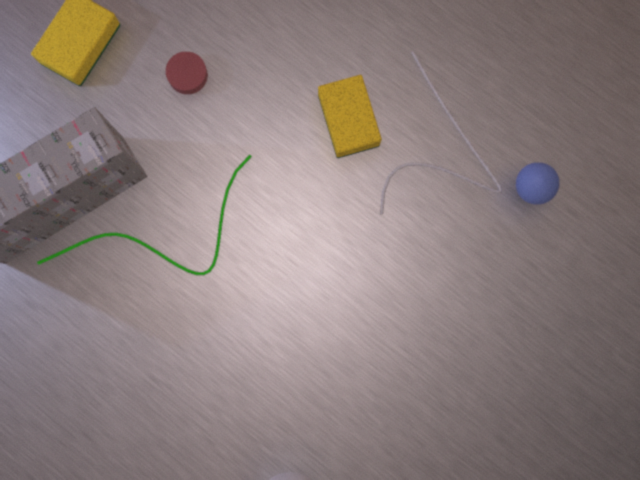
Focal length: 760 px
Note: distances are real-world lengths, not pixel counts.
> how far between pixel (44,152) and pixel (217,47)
About 11.7 in apart.
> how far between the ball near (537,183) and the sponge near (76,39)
About 25.4 in apart.
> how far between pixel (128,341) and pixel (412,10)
About 23.8 in apart.
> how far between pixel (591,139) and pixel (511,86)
About 5.2 in apart.
